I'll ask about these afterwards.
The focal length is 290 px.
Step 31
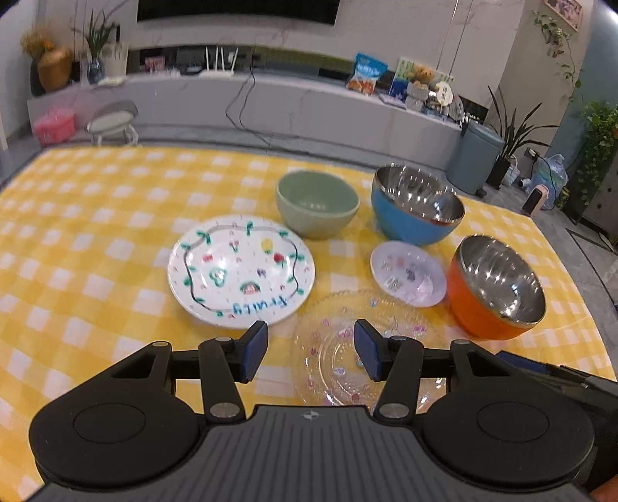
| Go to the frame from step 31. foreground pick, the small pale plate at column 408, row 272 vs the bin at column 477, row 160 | small pale plate |
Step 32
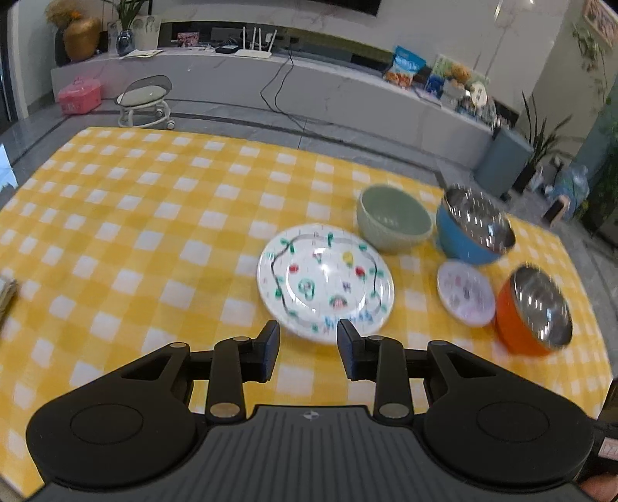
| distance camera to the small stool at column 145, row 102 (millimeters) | 1019 |
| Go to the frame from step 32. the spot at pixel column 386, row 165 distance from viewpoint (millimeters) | 1330 |
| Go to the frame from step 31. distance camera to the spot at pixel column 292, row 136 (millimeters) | 1532 |
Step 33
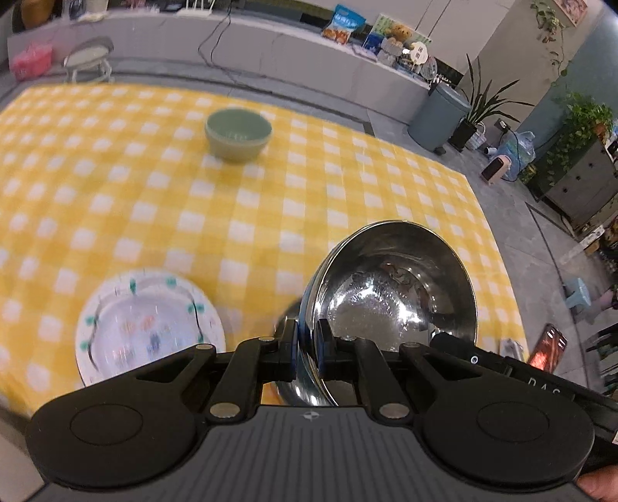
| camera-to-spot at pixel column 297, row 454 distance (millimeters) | 47 |
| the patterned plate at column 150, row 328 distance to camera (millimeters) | 228 |
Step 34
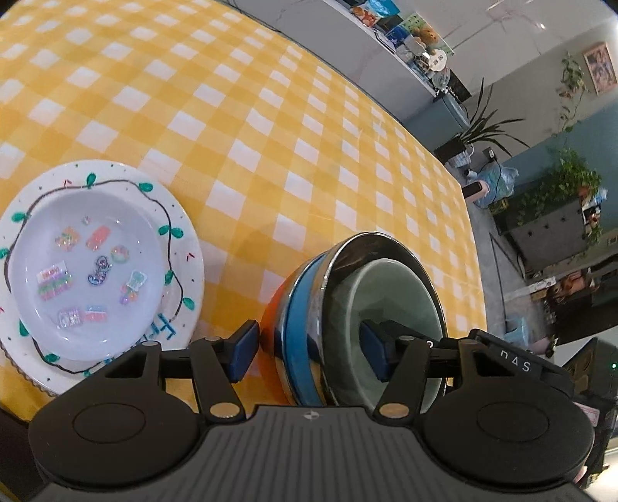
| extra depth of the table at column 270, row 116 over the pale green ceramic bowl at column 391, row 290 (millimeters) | 116 |
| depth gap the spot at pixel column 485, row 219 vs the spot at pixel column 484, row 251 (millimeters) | 318 |
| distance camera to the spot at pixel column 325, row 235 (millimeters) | 281 |
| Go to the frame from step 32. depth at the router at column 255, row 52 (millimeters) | 1295 |
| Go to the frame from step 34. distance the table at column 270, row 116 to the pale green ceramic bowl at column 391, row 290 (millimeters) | 233 |
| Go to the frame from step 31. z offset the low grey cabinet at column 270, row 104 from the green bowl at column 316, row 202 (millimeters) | 1038 |
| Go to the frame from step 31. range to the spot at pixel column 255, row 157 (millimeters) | 462 |
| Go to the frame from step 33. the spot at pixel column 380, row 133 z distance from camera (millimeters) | 1457 |
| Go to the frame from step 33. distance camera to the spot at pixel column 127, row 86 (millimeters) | 422 |
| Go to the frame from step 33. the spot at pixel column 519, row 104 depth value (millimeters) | 1585 |
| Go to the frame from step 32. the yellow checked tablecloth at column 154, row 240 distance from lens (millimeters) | 295 |
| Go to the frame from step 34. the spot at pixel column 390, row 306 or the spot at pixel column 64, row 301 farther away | spot at pixel column 390, row 306 |
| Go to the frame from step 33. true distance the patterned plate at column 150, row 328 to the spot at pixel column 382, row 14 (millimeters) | 1918 |
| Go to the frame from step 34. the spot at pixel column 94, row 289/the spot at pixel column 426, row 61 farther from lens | spot at pixel column 426, row 61 |
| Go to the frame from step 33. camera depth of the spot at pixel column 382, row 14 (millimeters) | 1230 |
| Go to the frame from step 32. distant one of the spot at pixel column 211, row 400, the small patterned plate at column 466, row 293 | small patterned plate at column 466, row 293 |
